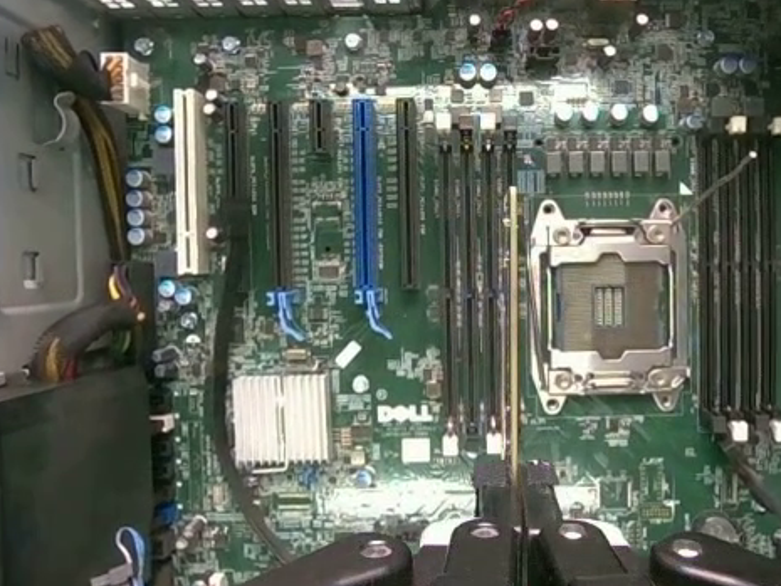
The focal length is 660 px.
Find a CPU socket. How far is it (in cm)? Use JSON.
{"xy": [608, 289], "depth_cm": 31.9}
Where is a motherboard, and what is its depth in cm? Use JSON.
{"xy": [444, 217], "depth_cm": 31.8}
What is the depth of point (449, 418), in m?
0.319
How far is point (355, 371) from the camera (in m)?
0.321
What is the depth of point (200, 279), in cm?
31.8
